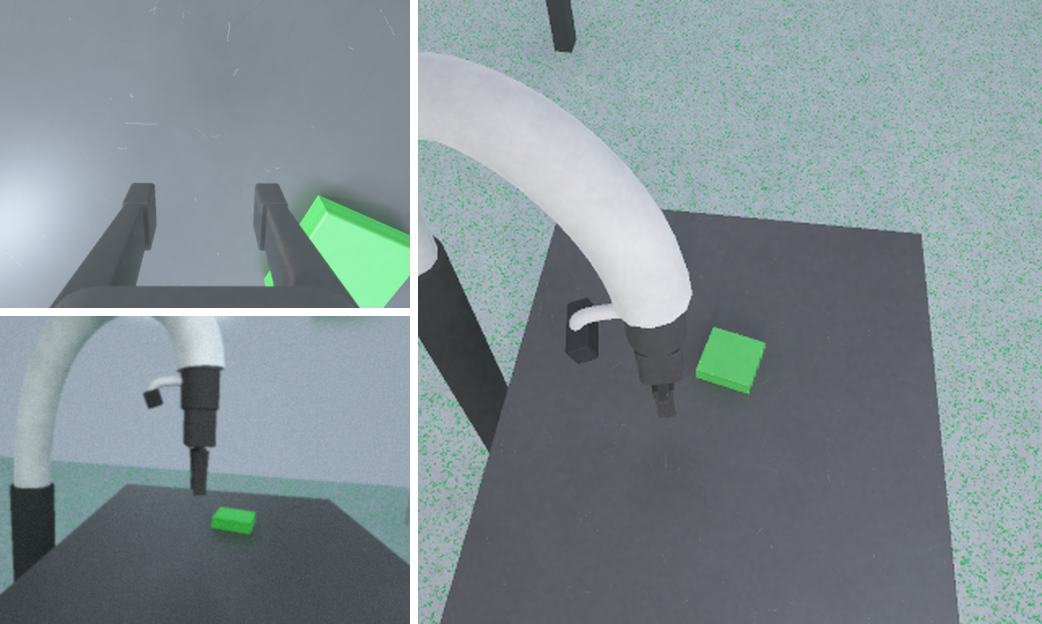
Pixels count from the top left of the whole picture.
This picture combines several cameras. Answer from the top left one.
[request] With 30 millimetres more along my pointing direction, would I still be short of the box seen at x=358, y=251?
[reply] Yes
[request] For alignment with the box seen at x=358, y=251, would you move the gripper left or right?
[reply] Right
